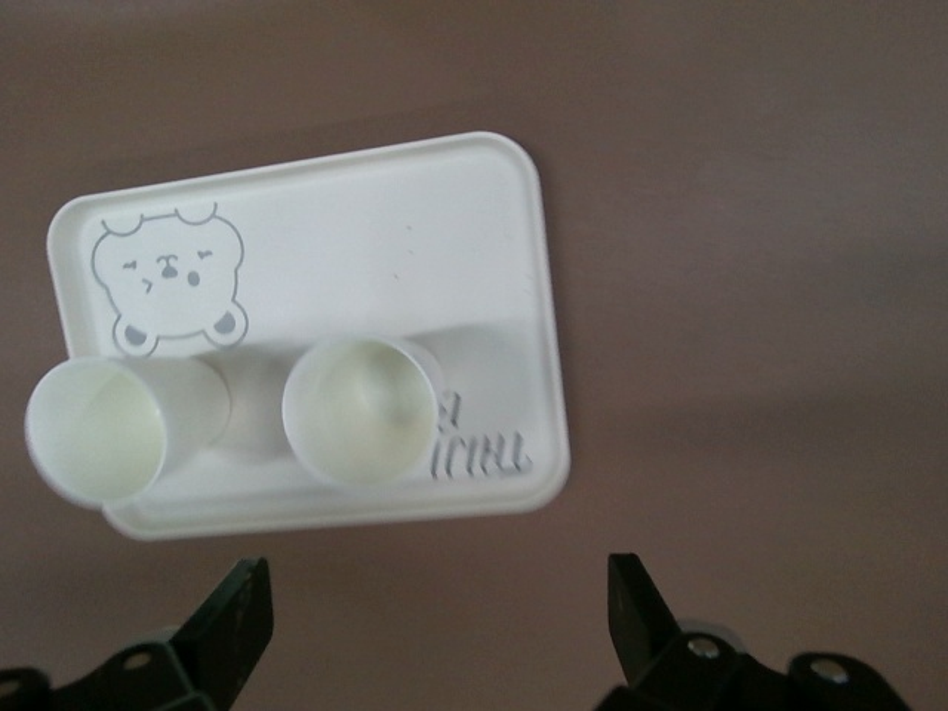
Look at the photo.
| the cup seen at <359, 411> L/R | left |
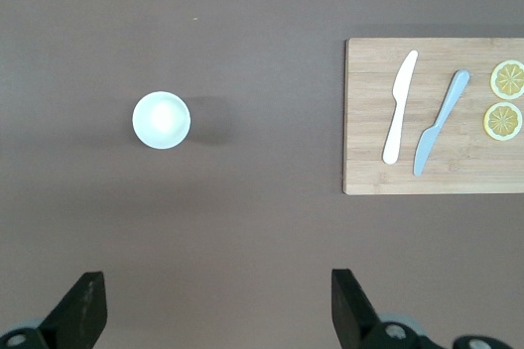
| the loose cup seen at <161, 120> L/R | left |
